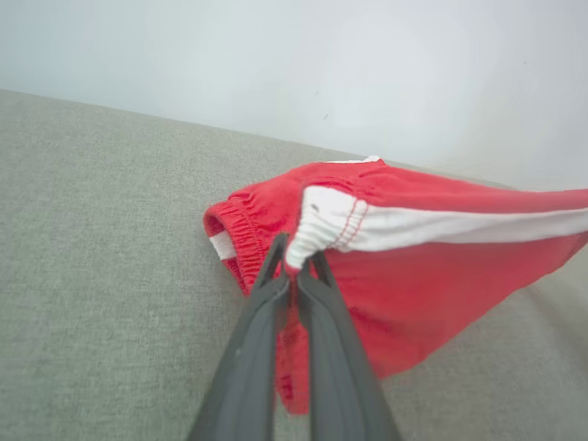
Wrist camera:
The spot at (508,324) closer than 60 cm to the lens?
Yes.
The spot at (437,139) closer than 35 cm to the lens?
No.
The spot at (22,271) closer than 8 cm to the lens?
No.
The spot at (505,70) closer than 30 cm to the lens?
No.
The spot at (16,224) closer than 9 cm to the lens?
No.
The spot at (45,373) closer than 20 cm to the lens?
Yes.
